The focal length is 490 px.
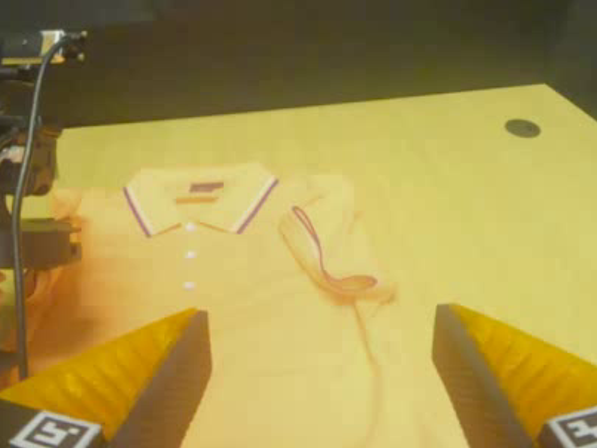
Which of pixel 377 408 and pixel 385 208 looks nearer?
pixel 377 408

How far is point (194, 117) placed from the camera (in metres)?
0.682

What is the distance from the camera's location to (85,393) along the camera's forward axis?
106mm

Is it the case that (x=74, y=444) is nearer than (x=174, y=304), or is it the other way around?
(x=74, y=444)

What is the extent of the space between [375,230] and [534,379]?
38.7cm

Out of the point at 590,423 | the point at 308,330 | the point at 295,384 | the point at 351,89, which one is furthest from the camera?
the point at 351,89

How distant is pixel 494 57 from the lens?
67.4 cm

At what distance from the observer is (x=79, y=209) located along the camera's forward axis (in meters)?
0.493

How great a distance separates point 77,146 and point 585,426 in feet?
2.241

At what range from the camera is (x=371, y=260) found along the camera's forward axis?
0.429 metres

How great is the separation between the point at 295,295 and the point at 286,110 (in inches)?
14.91

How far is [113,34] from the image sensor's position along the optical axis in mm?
559

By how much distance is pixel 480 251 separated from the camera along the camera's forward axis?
1.498 ft

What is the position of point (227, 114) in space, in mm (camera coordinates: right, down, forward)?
(-108, -181, 684)

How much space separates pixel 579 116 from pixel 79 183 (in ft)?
2.448

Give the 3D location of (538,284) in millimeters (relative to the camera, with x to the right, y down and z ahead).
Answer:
(228, 78, 417)

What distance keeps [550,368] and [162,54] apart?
628 mm

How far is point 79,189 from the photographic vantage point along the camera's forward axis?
1.765ft

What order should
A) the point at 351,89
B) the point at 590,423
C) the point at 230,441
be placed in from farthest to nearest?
the point at 351,89
the point at 230,441
the point at 590,423

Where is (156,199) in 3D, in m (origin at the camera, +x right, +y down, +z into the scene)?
(-0.159, -0.026, 0.516)

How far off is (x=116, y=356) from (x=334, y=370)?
0.267 metres

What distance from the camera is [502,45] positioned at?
2.158 feet

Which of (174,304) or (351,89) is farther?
(351,89)
